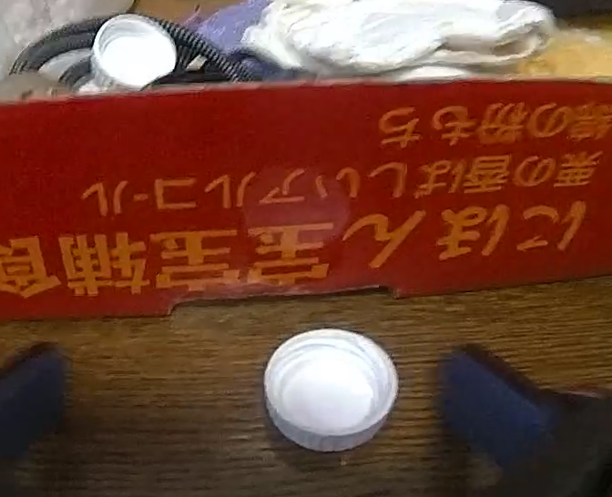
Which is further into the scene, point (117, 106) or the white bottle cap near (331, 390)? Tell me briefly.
Probably the white bottle cap near (331, 390).
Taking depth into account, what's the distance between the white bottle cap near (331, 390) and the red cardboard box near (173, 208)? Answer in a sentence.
They're about 2.1 inches apart.
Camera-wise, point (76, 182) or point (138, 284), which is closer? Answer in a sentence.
The nearer one is point (76, 182).
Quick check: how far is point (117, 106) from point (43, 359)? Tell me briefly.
Straight line: 2.1 inches.
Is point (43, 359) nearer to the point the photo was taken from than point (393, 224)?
yes
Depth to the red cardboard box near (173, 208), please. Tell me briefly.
Roughly 5.7 inches.
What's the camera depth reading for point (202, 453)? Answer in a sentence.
I'd say 5.8 inches.
